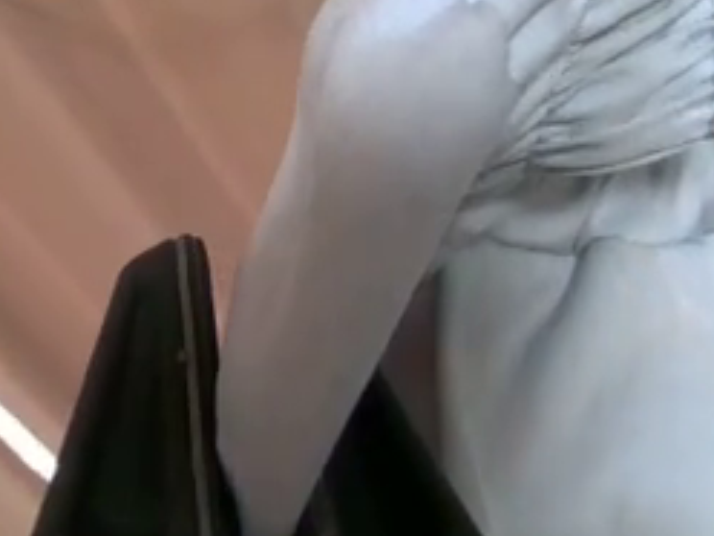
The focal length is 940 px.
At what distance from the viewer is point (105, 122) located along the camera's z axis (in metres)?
0.68

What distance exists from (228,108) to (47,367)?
247 millimetres

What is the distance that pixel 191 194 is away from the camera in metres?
0.76

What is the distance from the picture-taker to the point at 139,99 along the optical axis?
689 mm

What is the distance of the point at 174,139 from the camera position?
28.34 inches

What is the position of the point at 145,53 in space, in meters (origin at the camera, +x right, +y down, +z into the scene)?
(-0.155, -0.158, 0.680)

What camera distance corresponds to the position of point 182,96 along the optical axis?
712 mm

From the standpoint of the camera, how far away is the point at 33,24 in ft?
2.03

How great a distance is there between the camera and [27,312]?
0.68 m

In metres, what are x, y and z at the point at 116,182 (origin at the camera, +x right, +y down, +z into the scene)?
(-0.182, -0.066, 0.698)

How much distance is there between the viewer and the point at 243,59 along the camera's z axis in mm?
732

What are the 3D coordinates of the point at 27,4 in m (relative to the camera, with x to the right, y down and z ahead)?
(-0.221, -0.180, 0.611)

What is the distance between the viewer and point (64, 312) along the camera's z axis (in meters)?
0.71
